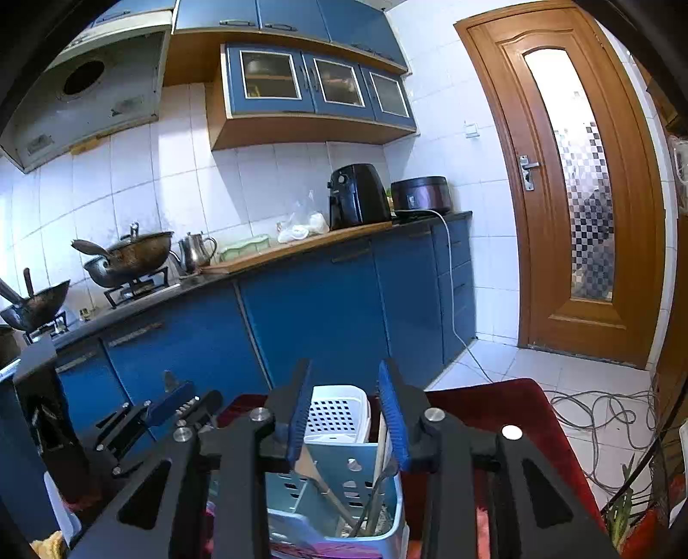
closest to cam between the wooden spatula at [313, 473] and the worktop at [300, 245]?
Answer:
The wooden spatula
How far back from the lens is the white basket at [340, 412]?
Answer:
Approx. 32.9 centimeters
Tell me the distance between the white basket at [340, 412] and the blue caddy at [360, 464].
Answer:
Approx. 16.7 centimeters
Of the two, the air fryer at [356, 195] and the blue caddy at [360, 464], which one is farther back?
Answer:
The air fryer
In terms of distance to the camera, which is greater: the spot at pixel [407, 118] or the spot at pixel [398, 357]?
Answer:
The spot at pixel [407, 118]
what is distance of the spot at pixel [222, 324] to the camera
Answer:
Approx. 59.9 centimeters
